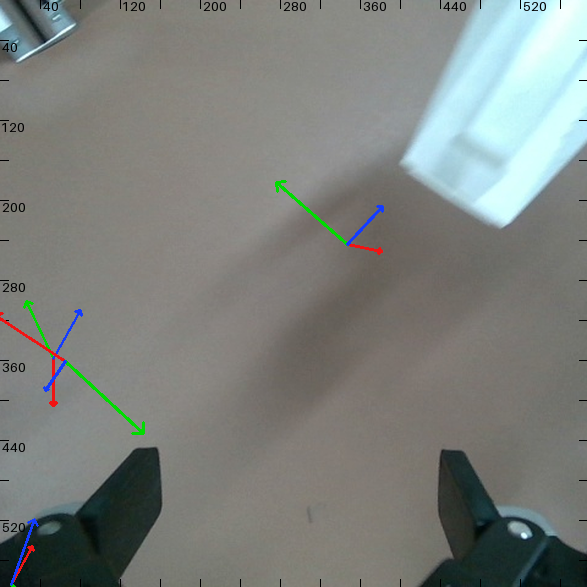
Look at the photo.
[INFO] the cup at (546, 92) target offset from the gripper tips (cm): 14.6 to the right; 18.0 up; 14.7 forward
